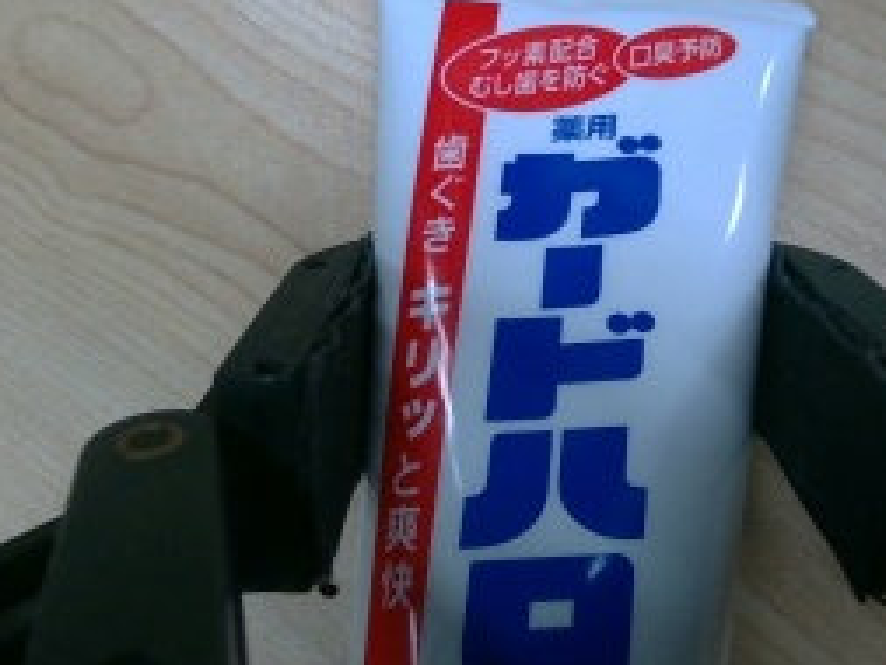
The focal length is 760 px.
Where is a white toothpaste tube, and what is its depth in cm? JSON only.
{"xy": [604, 337], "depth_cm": 9.0}
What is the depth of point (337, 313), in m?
0.076
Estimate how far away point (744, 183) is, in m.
0.089
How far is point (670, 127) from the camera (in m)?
0.096
